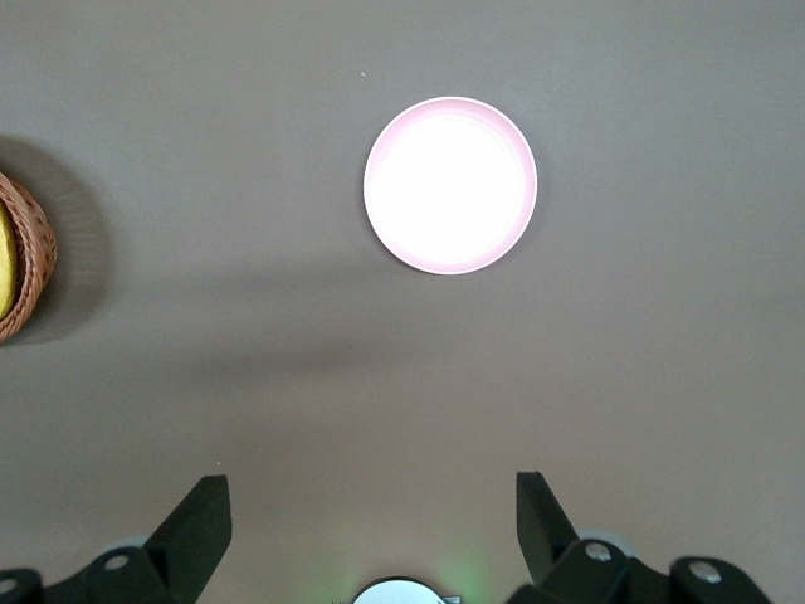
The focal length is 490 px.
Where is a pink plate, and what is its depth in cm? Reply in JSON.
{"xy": [450, 185], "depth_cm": 56.6}
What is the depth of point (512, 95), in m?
0.553
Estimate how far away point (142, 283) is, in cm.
59.9
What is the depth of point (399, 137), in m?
0.550
